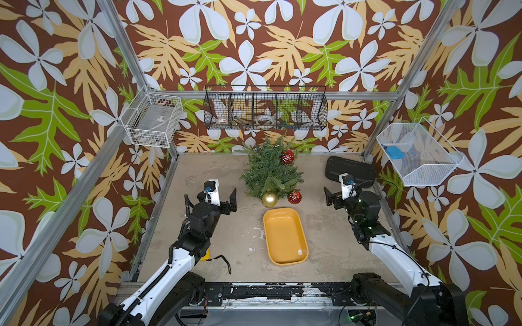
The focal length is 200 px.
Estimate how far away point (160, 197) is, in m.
1.092
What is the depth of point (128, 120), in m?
0.777
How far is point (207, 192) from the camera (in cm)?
63.2
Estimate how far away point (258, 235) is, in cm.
90.7
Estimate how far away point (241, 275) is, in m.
0.806
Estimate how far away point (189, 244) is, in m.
0.579
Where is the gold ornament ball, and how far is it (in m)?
(269, 199), 0.730 m
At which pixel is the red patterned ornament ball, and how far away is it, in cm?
(287, 156), 73.5 cm
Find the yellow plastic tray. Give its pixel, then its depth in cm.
(287, 245), 85.8 cm
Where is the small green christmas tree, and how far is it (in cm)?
(264, 171), 78.2 cm
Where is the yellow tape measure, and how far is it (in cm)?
(229, 268), 81.6 cm
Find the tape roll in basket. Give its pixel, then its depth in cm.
(269, 119), 99.5 cm
